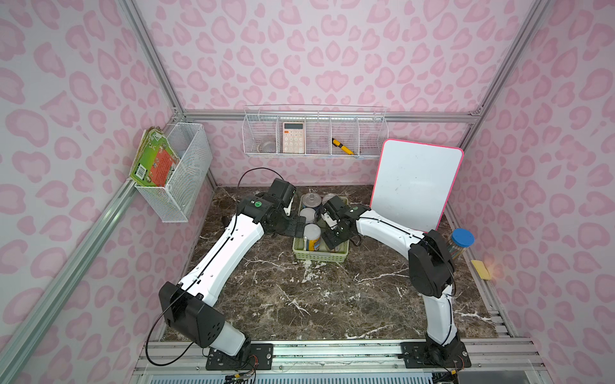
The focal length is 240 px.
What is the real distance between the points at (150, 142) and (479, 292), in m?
1.216
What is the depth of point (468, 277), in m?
0.911
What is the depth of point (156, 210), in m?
0.773
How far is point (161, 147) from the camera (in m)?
0.766
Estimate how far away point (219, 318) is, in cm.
46.1
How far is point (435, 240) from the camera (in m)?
0.536
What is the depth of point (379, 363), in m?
0.736
